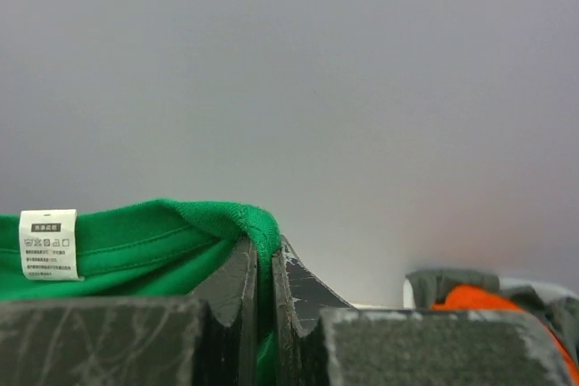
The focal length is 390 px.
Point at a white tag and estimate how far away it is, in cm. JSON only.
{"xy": [47, 225], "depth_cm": 16.5}
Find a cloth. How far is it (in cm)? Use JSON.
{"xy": [152, 245], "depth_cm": 16.4}
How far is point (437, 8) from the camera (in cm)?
45.4
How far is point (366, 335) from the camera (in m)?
0.031
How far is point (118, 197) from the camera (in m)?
0.755
